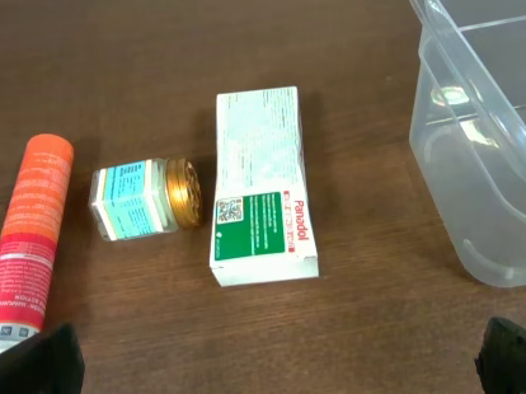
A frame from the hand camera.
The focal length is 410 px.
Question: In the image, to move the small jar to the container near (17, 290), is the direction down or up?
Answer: Down

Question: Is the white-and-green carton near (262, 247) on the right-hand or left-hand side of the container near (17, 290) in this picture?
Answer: Right

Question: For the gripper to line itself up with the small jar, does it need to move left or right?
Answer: Left

